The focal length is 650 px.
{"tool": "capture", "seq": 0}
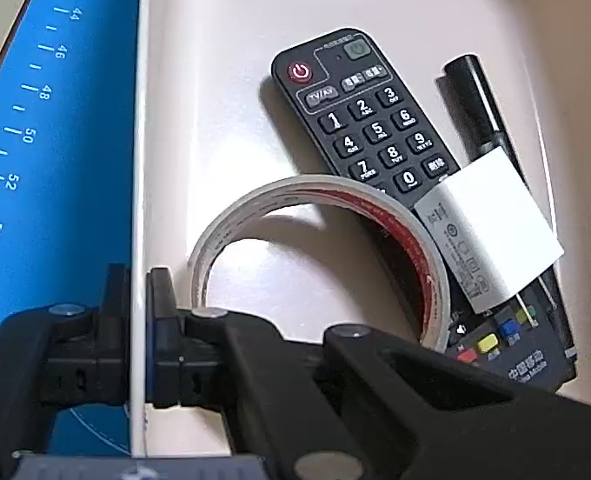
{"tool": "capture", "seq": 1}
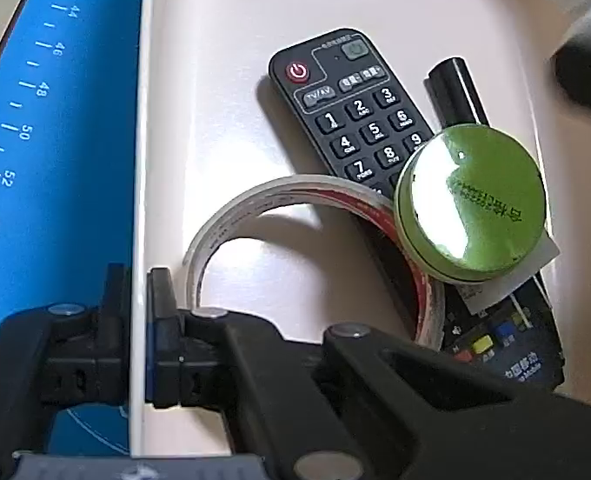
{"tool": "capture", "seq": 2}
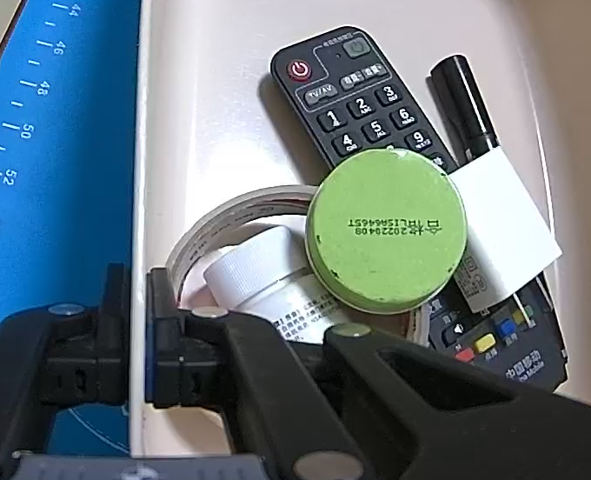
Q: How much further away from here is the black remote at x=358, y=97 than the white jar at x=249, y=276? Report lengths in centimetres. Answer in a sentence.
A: How much farther the black remote at x=358, y=97 is than the white jar at x=249, y=276 from the camera: 4.9 centimetres.
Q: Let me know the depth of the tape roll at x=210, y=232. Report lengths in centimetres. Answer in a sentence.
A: The z-distance from the camera to the tape roll at x=210, y=232 is 21.1 centimetres.
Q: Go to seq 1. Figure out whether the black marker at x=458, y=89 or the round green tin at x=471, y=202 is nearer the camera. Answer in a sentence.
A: Looking at the round green tin at x=471, y=202 and the black marker at x=458, y=89, what sits nearer the lens is the round green tin.
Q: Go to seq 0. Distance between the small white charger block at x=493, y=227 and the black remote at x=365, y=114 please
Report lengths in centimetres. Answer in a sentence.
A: The distance separating the small white charger block at x=493, y=227 and the black remote at x=365, y=114 is roughly 6.8 centimetres.
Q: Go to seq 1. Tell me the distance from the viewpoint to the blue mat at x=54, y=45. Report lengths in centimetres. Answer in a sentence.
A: From where the picture was taken, the blue mat at x=54, y=45 is about 24.0 centimetres away.
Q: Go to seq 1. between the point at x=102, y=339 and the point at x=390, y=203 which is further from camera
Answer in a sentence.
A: In terms of distance to the camera, between the point at x=102, y=339 and the point at x=390, y=203 the larger belongs to the point at x=390, y=203.
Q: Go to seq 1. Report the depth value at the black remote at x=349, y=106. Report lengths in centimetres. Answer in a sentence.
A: The photo places the black remote at x=349, y=106 at a depth of 24.6 centimetres.
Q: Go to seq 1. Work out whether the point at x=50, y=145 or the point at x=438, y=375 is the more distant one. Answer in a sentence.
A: Of the pair the point at x=50, y=145 and the point at x=438, y=375, the one farther out is the point at x=50, y=145.
